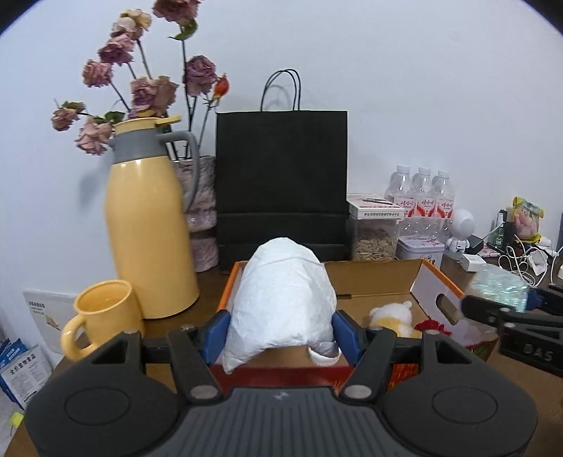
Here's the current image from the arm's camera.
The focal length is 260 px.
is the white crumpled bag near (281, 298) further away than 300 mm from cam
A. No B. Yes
A.
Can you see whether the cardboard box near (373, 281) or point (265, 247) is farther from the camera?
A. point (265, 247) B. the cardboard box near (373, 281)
B.
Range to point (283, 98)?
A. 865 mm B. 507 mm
B.
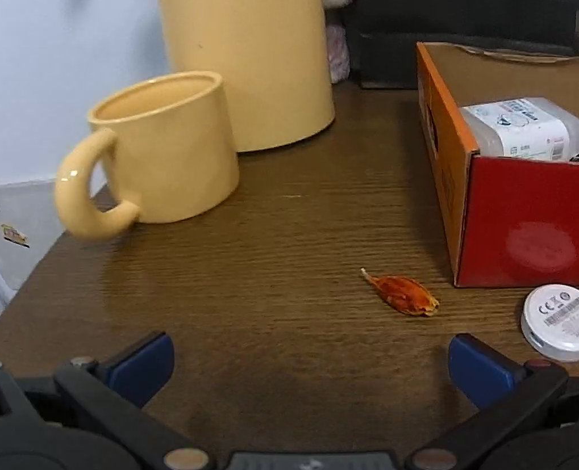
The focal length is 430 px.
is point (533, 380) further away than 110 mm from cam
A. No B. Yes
A.
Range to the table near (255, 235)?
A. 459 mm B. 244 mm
B.
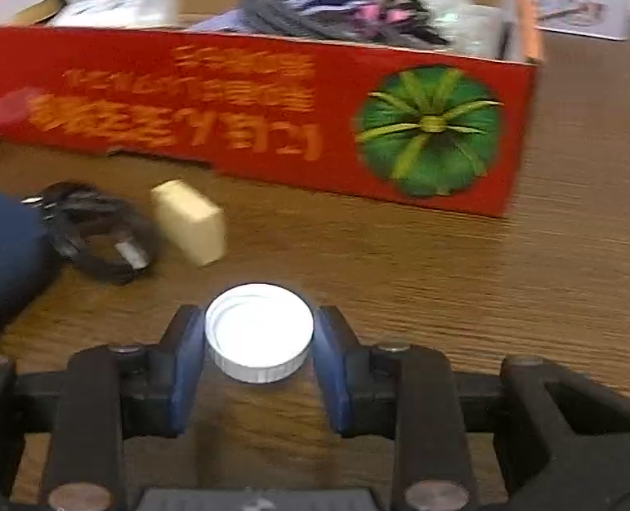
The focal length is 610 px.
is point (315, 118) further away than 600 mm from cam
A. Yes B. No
B.
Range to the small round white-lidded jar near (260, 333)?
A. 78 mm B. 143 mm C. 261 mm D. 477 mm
B.
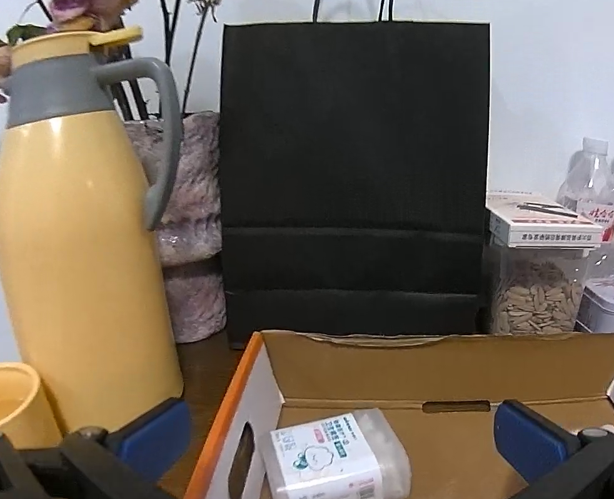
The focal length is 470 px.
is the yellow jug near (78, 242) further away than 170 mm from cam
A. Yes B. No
A.
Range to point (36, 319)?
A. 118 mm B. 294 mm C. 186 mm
B.
